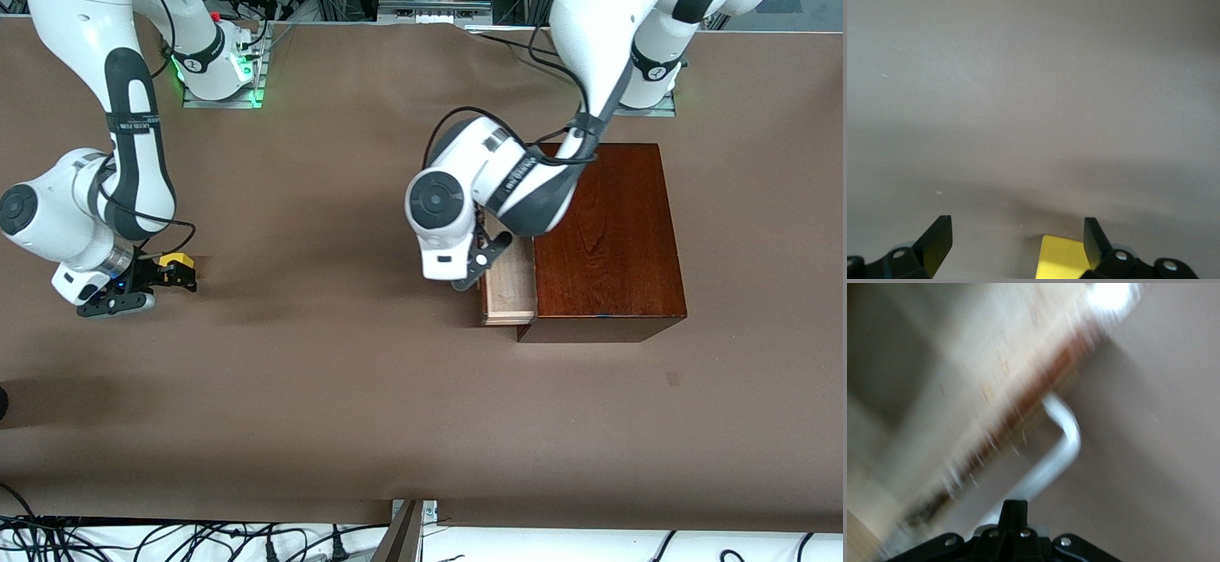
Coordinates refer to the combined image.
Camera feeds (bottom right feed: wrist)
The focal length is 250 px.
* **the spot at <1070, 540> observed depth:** 11 centimeters
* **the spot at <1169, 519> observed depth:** 29 centimeters
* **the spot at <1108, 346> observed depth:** 26 centimeters
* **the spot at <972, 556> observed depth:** 10 centimeters
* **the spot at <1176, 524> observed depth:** 29 centimeters
